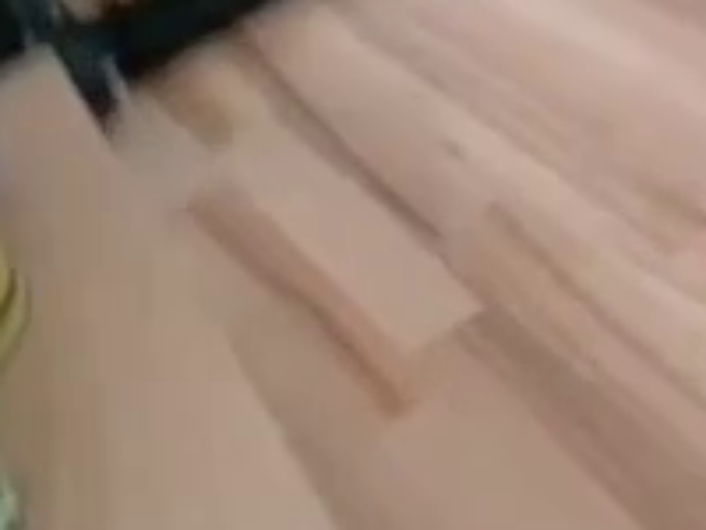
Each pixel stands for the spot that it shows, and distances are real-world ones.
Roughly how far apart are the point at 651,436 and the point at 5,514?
0.826 ft

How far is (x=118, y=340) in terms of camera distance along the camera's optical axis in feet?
1.014

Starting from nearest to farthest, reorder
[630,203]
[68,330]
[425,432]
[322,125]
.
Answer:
1. [68,330]
2. [425,432]
3. [630,203]
4. [322,125]

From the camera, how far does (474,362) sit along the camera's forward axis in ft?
1.543

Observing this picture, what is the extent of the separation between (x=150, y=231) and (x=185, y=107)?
34.2 centimetres

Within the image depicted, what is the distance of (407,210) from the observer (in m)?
0.552

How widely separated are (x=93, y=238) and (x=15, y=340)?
44 millimetres

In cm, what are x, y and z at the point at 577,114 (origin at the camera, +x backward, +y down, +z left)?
(-57.1, -7.1, -10.7)

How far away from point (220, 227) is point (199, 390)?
0.296m

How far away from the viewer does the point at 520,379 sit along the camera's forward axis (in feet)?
1.504

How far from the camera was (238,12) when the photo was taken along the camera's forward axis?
72.3cm

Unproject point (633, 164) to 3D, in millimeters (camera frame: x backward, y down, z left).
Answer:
(-536, -44, -126)

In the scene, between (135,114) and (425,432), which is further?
(135,114)

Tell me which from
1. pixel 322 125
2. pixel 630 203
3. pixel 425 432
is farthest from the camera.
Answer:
pixel 322 125

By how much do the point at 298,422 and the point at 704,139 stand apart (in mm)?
228

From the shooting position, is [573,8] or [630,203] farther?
[573,8]

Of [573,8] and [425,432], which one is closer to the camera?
[425,432]

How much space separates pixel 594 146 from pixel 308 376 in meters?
0.177

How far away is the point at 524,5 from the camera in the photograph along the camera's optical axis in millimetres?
653

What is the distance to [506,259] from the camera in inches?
20.03

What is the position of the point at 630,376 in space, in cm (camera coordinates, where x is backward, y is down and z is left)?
(-44.7, 4.4, -10.7)

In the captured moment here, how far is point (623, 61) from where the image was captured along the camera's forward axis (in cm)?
59.4

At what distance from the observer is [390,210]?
0.555 meters
